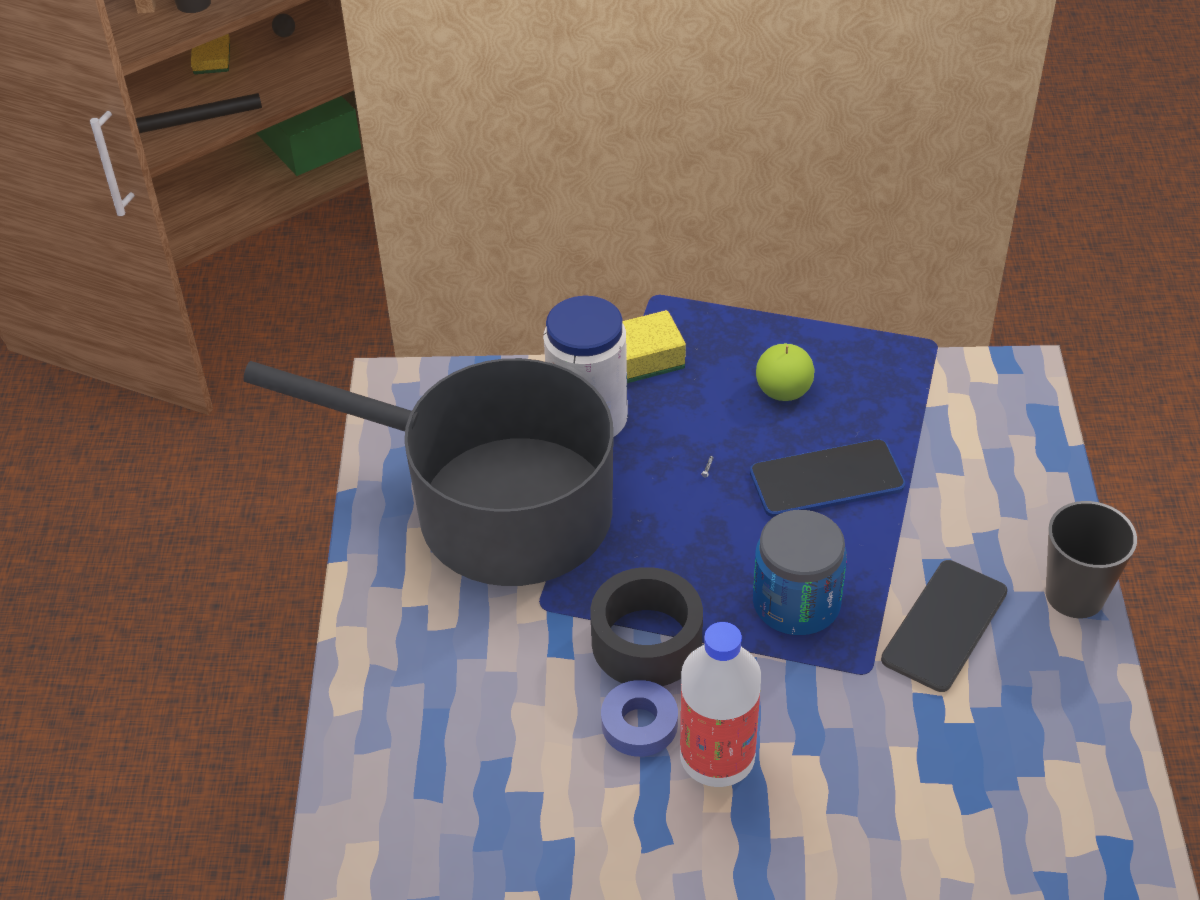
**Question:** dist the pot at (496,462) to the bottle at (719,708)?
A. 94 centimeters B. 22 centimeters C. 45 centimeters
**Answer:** C

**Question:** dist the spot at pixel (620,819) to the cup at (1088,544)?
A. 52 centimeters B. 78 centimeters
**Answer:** A

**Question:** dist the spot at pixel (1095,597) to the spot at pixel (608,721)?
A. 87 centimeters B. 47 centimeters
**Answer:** B

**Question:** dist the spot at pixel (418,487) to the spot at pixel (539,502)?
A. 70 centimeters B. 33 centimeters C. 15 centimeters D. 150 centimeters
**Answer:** C

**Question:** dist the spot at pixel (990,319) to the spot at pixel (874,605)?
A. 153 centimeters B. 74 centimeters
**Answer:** B

